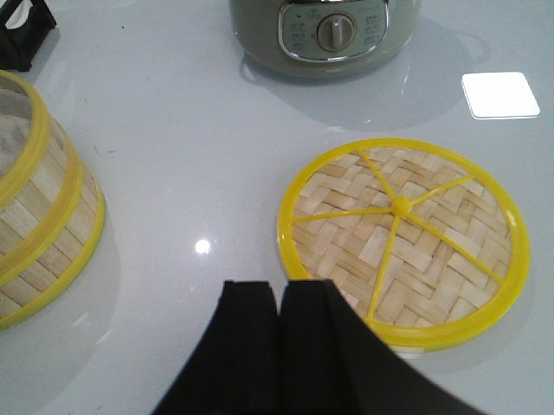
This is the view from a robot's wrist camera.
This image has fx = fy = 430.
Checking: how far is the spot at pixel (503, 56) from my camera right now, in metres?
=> ~0.557 m.
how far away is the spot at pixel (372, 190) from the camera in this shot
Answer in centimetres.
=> ~40.4 cm.
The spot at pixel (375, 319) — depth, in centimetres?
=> ~33.9 cm.
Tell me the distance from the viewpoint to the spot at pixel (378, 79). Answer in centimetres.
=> ~55.1 cm.
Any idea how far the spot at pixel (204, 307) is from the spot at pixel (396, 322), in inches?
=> ~6.5 in.
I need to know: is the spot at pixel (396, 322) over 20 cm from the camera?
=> Yes.
